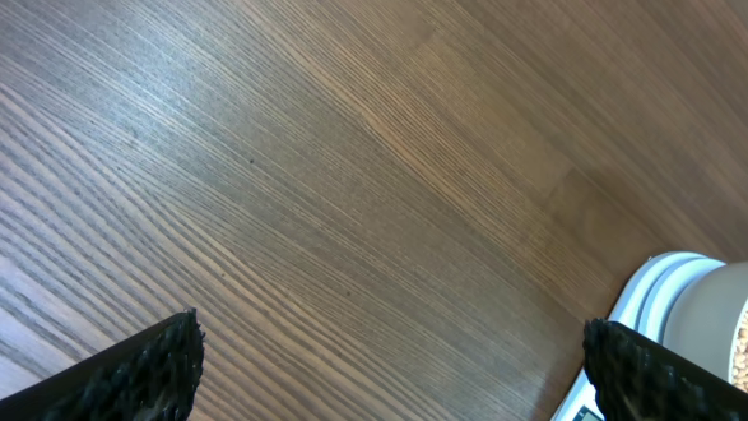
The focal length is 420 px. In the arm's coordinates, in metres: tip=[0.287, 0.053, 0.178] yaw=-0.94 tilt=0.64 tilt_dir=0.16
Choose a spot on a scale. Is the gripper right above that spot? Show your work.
Scale: pixel (670, 269)
Going straight down, the gripper lands at: (309, 272)
Offset right in the picture ≈ 0.295 m
Offset up in the picture ≈ -0.003 m
Picture right, in the arm's axes = (cos(yaw), sin(yaw)) = (cos(-0.94), sin(-0.94)) = (0.590, -0.808)
Picture up, in the arm's axes = (-sin(yaw), cos(yaw)) = (0.808, 0.590)
Move = offset right × picture right + offset up × picture up = 0.295 × (0.590, -0.808) + (-0.003) × (0.808, 0.590) = (0.172, -0.240) m
Target = tip + move = (0.287, 0.053) + (0.172, -0.240) = (0.459, -0.187) m
Distance to move = √(0.172² + (-0.240)²) = 0.295 m
Lined up (within 0.02 m)? 0.295 ≥ 0.02, so no
